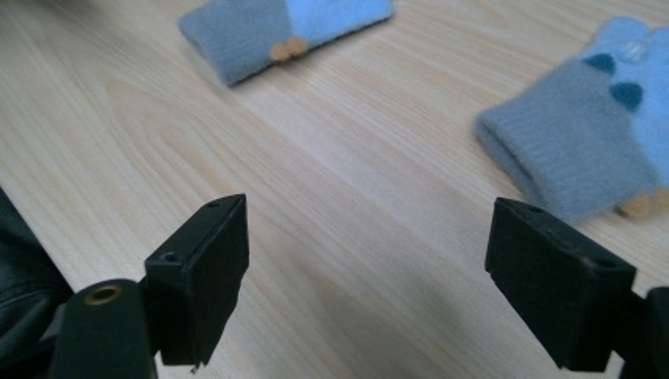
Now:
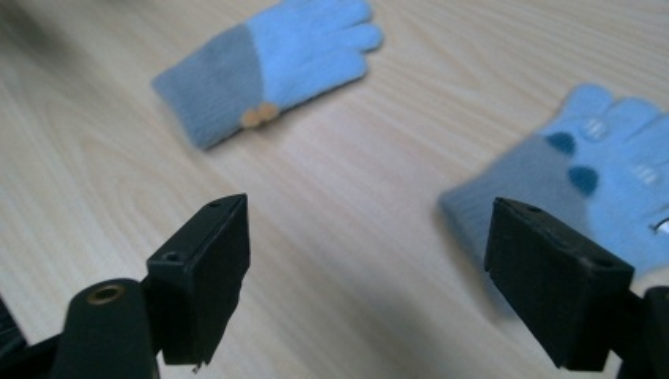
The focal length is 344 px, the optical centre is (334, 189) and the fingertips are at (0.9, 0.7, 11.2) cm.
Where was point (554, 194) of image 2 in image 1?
[596, 111]
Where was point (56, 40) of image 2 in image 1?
out of view
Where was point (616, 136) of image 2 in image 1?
[655, 60]
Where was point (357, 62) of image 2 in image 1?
[383, 4]
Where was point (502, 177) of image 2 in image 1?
[541, 97]
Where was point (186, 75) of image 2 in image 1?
[214, 13]
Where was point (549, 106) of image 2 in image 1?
[580, 39]
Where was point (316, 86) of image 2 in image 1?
[344, 24]
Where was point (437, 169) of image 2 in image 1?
[471, 98]
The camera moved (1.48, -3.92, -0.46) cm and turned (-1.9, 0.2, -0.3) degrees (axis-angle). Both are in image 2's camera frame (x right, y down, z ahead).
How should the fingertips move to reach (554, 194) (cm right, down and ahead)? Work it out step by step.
Same point in image 1: (596, 111)
Lens distortion: small
With the camera's turn undone = (596, 111) rotated by (1.9, -0.2, 0.3) degrees = (597, 101)
Parallax in y = 101 - 194 = -93 px
Pixels from centre = 101 - 189 = -88 px
Depth = (focal length * move down - pixels from centre * move ahead) / parallax = (344 * (-3.92) - (-88) * (-0.46)) / (-93) = (-1348.48 - 40.48) / (-93) = -1388.96 / (-93) = 14.9 cm
Right of the camera = (x - centre x) * depth / focal length = (554 - 334) * 14.9 / 344 = 9.5 cm
Down from the camera = (y - centre y) * depth / focal length = (194 - 189) * 14.9 / 344 = 0.2 cm
From the fingertips = (right, down, depth) - fingertips = (9.5, 0.2, 14.9) - (0.9, 0.7, 11.2) = (8.6, -0.5, 3.7) cm
Would the fingertips close on that exact spot? no
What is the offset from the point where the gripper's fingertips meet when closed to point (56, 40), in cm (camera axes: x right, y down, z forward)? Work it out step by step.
Same point in image 1: out of view, so can't triangulate
Estimated depth: about 23.0 cm
Right of the camera: about -18.8 cm
Down from the camera: about -10.1 cm
From the fingertips = (right, down, depth) - fingertips = (-18.8, -10.1, 23.0) - (0.9, 0.7, 11.2) = (-19.7, -10.8, 11.8) cm
Would the fingertips close on that exact spot? no
